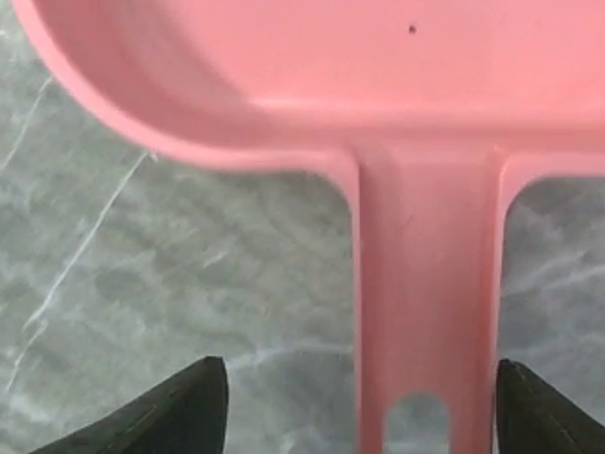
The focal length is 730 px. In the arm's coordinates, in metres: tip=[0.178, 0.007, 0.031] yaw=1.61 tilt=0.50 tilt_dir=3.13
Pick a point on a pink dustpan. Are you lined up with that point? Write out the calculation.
Pink dustpan: pixel (436, 32)
Spot straight below the gripper: (356, 381)
Error right in the picture ≈ 0.016 m
Error up in the picture ≈ 0.067 m
Picture right, in the arm's axes = (cos(yaw), sin(yaw)) = (cos(1.61), sin(1.61)) = (-0.039, 0.999)
Picture up, in the arm's axes = (-sin(yaw), cos(yaw)) = (-0.999, -0.039)
Move = error right × picture right + error up × picture up = 0.016 × (-0.039, 0.999) + 0.067 × (-0.999, -0.039) = (-0.068, 0.013) m
Goal = tip + move = (0.178, 0.007) + (-0.068, 0.013) = (0.110, 0.020) m
Distance to move = √((-0.068)² + 0.013²) = 0.069 m
Lined up (within 0.02 m)? 0.069 ≥ 0.02, so no
